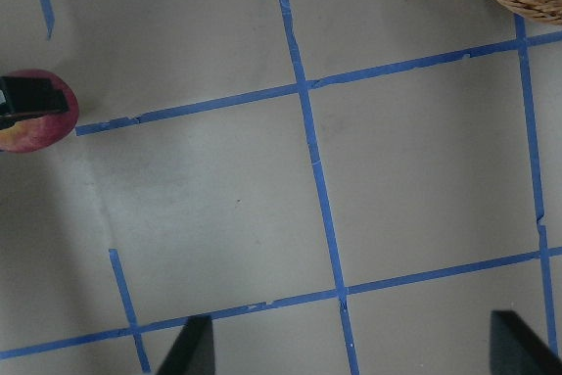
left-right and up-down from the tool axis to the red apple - left 27.4 cm and up 5.2 cm
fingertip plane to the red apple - 26.5 cm
